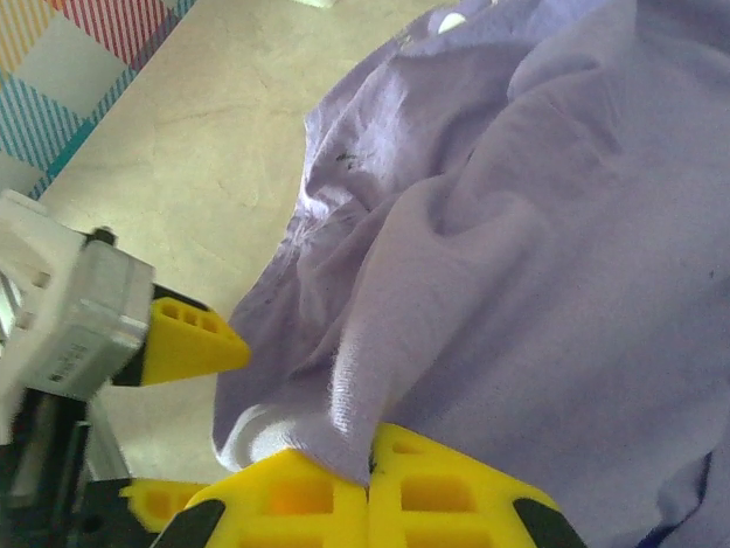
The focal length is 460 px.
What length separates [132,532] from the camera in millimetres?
157

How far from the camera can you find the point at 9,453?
0.165 meters

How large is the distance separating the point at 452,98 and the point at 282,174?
15.9 cm

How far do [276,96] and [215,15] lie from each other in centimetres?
16.4

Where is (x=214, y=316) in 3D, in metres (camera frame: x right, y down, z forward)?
(-0.088, 0.025, 0.267)

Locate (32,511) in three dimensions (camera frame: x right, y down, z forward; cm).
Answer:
(-11.6, 8.3, 15.7)

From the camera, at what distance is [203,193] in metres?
0.419

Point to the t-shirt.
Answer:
(553, 230)

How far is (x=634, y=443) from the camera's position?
161 millimetres

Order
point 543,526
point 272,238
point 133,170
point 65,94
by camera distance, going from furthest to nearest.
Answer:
point 65,94, point 133,170, point 272,238, point 543,526

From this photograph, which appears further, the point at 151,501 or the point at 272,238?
the point at 272,238

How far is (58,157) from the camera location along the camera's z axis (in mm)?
581

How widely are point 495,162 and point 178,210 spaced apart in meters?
0.334

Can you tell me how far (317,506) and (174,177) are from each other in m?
0.433

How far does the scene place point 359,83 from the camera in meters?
0.346

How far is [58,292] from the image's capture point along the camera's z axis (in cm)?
14.3

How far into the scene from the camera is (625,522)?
0.160m
